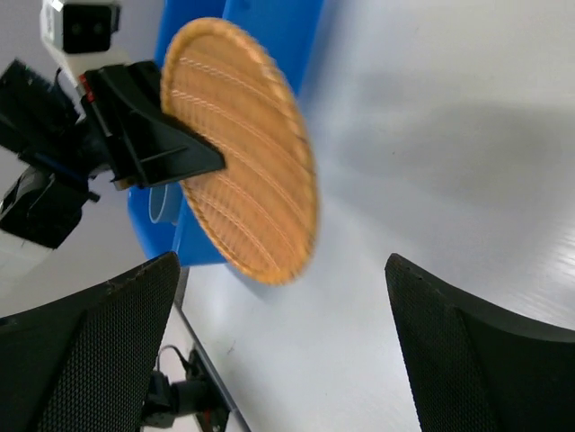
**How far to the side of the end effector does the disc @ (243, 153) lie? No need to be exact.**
Roughly 3cm to the left for the disc @ (243, 153).

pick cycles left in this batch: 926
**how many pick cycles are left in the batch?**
There are 926 pick cycles left in the batch.

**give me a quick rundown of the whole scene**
A black robot gripper is holding a tan, ridged flat piece above a pale, smooth surface. A blue container sits behind it, and another dark gripper or arm part is visible at the lower left. Two dark fingers of the camera's own gripper frame the bottom of the view.

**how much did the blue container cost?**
Can't tell from the photo

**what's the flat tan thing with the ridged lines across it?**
An oval or round woven-looking mat or board

